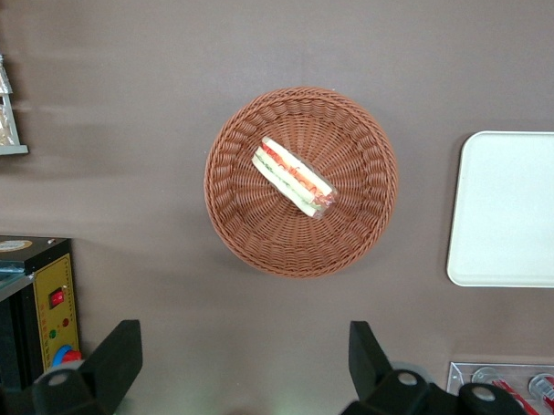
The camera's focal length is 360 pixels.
(1) If I'm looking through this camera, how far away is pixel (82, 211)?
Solution: 60.6 cm
(2) So how far is pixel (264, 23) from pixel (291, 131)?
Solution: 16.9 cm
(3) Locate any tray and estimate the distance from the camera (centimeters).
Solution: (509, 208), 59.5 cm
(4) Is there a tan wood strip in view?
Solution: no
